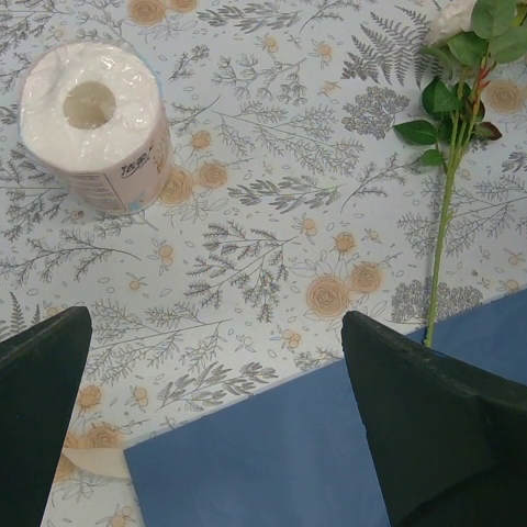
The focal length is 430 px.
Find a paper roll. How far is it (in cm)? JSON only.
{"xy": [93, 123], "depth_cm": 32.1}
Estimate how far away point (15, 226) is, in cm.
40.8
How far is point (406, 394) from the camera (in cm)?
9.9
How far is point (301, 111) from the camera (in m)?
0.437
